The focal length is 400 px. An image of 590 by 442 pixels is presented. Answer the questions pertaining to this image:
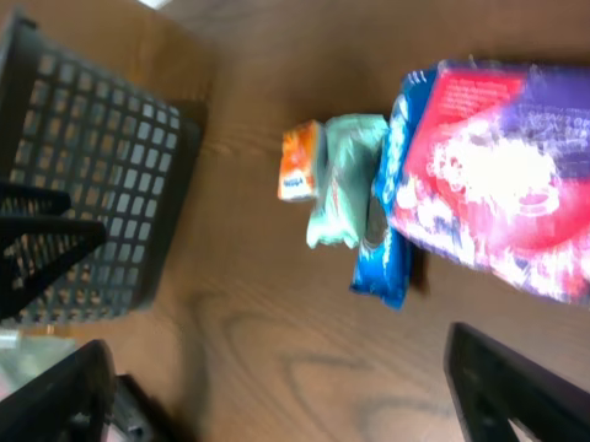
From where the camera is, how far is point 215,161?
0.579m

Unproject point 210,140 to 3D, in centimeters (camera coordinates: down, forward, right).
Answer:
(-12.3, 60.3, -12.9)

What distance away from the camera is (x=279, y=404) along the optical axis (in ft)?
1.315

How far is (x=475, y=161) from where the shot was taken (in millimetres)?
239

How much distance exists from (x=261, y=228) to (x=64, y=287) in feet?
0.937

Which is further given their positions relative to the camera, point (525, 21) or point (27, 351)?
point (27, 351)

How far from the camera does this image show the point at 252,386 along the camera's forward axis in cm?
43.3

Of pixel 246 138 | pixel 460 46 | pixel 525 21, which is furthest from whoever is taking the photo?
pixel 246 138

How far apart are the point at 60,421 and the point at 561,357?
0.274m

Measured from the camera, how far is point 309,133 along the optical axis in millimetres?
401

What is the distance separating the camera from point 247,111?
54.5 cm

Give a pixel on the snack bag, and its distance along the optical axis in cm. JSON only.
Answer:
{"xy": [518, 173], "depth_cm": 22.4}

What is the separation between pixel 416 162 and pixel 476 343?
0.208 meters

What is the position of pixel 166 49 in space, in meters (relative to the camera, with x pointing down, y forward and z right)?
(-0.355, 0.804, -0.266)

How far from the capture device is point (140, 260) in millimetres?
591

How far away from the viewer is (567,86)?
0.225m

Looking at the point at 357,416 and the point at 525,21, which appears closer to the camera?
the point at 525,21

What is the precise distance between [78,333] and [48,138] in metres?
0.560
